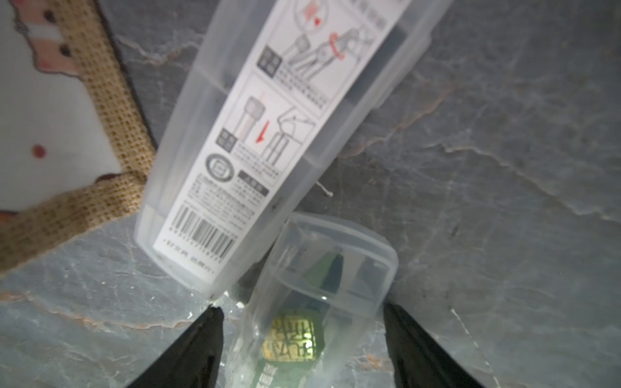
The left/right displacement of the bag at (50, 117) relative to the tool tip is 82 mm to the left.
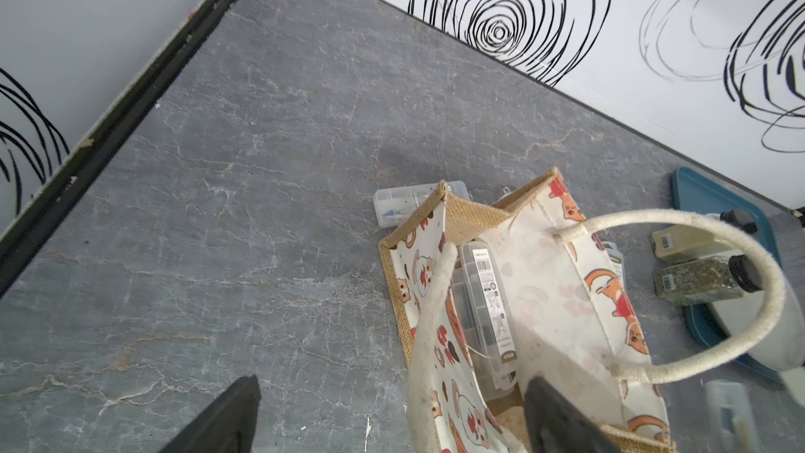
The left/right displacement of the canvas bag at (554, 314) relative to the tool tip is 163 mm to the right.
